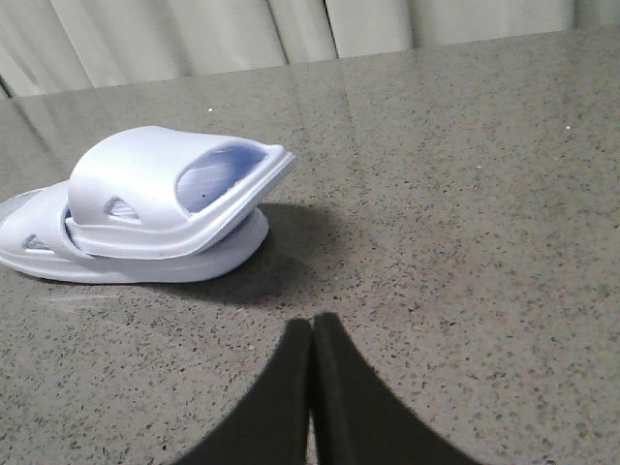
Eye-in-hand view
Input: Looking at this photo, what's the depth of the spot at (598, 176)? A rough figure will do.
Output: about 12 in
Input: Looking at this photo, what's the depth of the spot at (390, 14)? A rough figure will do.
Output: about 22 in
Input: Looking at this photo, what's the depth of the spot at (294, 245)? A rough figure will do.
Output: about 13 in
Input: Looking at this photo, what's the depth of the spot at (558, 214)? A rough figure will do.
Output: about 11 in
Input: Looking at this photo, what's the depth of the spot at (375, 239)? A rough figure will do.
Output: about 12 in
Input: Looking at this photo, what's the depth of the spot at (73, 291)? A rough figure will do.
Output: about 14 in
